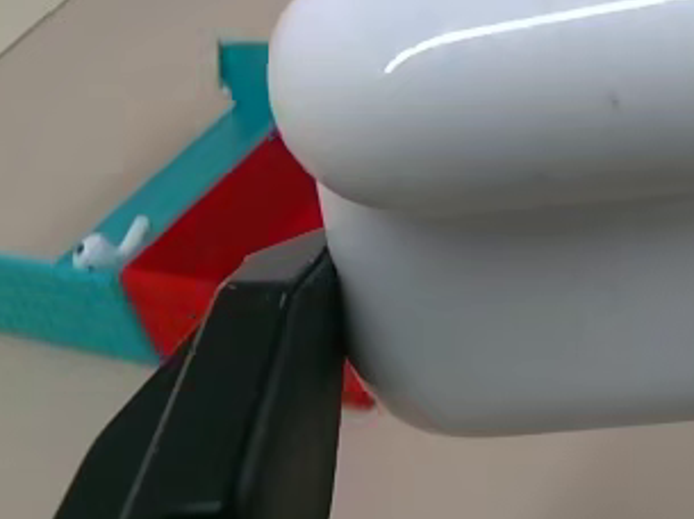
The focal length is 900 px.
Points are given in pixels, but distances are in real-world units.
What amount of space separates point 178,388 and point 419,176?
0.081 ft

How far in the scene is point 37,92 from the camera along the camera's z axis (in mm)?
465

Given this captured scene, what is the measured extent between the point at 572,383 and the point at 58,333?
0.222 m

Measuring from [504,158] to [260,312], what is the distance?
0.025m

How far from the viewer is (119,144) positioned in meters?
0.391

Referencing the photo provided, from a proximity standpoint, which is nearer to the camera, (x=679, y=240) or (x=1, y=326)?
(x=679, y=240)

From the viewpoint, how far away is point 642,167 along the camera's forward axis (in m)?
0.069

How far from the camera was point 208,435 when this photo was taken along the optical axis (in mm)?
67

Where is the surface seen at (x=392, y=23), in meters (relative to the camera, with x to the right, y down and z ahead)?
(0.004, -0.018, 0.068)

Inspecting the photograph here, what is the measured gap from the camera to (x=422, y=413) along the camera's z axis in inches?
3.65

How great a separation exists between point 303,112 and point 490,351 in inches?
1.22

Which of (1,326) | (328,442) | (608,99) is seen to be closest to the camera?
(608,99)

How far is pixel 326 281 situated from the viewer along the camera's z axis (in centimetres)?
9.0

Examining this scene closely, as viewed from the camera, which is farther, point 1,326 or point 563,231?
point 1,326

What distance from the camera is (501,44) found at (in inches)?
2.61

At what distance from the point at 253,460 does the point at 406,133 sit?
27 millimetres

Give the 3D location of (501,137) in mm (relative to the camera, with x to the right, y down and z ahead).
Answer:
(12, -10, 68)

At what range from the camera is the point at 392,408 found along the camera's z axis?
0.096 m

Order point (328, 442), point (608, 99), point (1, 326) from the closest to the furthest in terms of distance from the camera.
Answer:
point (608, 99), point (328, 442), point (1, 326)

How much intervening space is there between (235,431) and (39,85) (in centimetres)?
43.9

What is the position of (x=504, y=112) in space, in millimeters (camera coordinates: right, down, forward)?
(12, -11, 67)

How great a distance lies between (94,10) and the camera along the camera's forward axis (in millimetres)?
553
